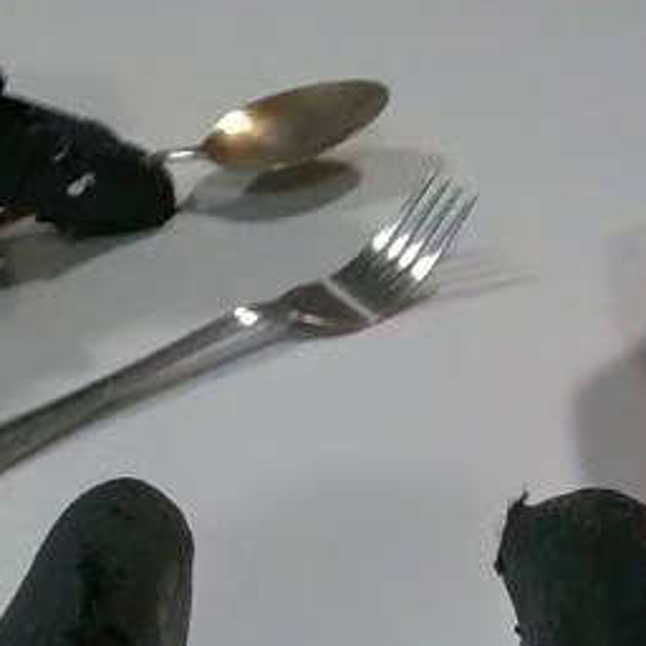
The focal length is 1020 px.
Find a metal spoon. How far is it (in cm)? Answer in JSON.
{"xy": [286, 129], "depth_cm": 34.1}
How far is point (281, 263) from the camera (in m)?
0.323
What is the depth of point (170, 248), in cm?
33.4
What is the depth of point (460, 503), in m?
0.242
